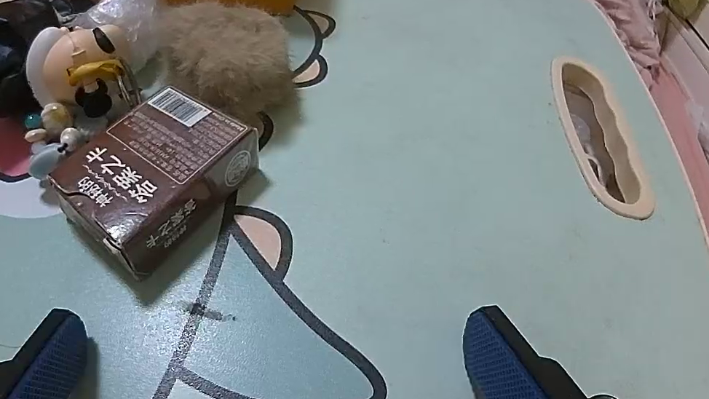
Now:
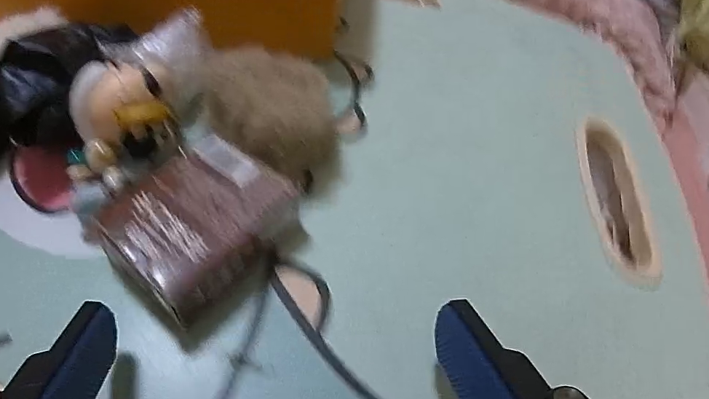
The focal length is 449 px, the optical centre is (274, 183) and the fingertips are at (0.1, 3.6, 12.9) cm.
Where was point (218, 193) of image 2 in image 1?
[172, 141]
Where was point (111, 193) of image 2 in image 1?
[66, 150]
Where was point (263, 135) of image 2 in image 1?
[216, 80]
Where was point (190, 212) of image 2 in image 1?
[143, 163]
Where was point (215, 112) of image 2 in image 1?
[171, 67]
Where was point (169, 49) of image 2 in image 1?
[124, 10]
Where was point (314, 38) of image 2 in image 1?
out of view
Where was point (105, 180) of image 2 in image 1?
[62, 140]
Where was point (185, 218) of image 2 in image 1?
[138, 169]
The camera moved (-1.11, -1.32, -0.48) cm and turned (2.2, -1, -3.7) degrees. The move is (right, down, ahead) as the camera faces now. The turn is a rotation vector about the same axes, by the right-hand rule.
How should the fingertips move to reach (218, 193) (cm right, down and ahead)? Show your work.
In image 1: (172, 141)
Lens distortion: small
Without the rotation = (172, 141) rotated by (-2.2, 1, 3.7) degrees = (183, 152)
Parallax in y = 152 - 193 = -41 px
Pixels from centre = 152 - 183 = -31 px
Depth = (focal length * move down - pixels from centre * move ahead) / parallax = (449 * (-1.32) - (-31) * (-0.48)) / (-41) = (-592.68 - 14.88) / (-41) = -607.56 / (-41) = 14.8 cm
Right of the camera = (x - centre x) * depth / focal length = (218 - 274) * 14.8 / 449 = -1.8 cm
Down from the camera = (y - centre y) * depth / focal length = (193 - 183) * 14.8 / 449 = 0.3 cm
From the fingertips = (right, down, depth) - fingertips = (-1.8, 0.3, 14.8) - (0.1, 3.6, 12.9) = (-1.9, -3.3, 1.9) cm
Between the fingers? no
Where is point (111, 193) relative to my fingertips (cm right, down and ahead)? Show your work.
In image 1: (66, 150)
Lens distortion: too large to triangulate
Depth ≈ 14.4 cm
Right of the camera ≈ -5.5 cm
Down from the camera ≈ 0.3 cm
From the fingertips = (right, down, depth) - fingertips = (-5.5, 0.3, 14.4) - (0.1, 3.6, 12.9) = (-5.6, -3.3, 1.5) cm
Between the fingers? no
